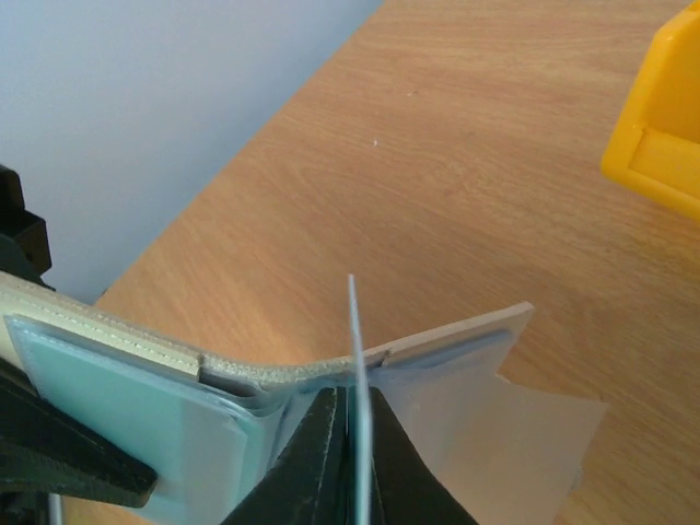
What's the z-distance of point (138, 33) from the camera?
49 centimetres

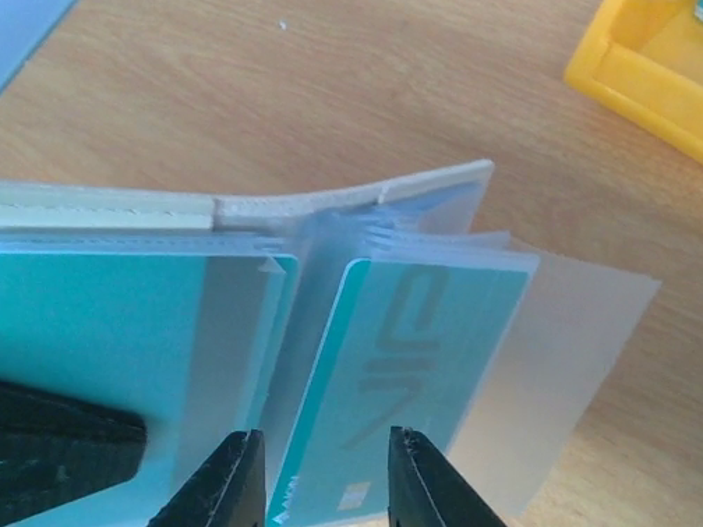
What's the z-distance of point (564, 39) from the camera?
35 centimetres

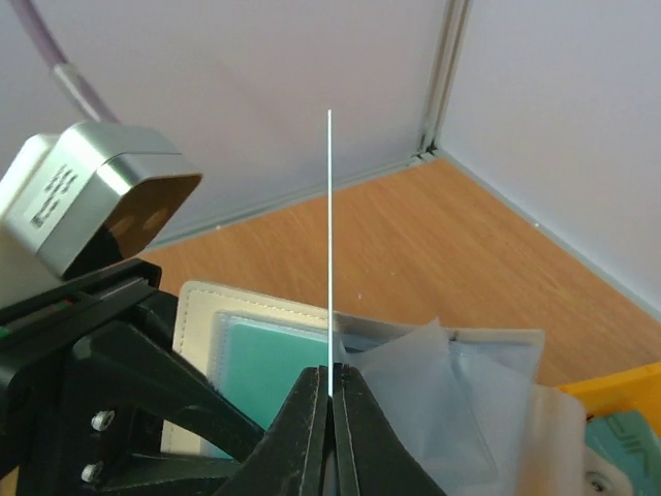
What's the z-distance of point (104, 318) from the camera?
14 centimetres

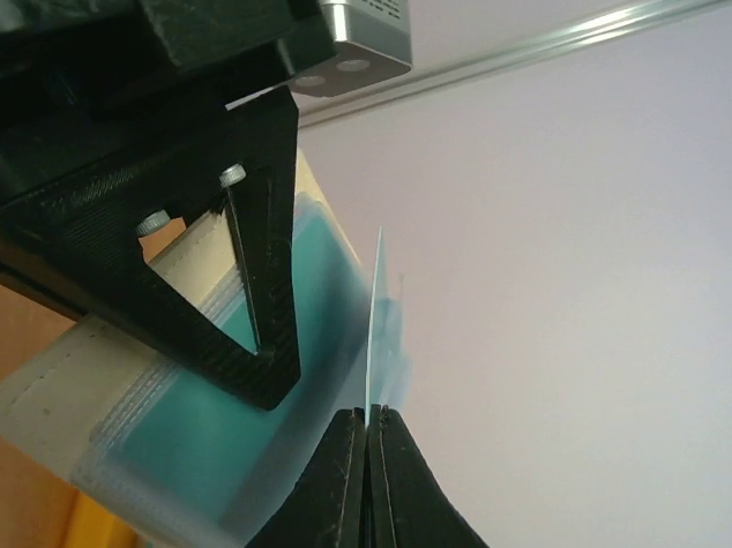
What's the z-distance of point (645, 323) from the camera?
54 centimetres

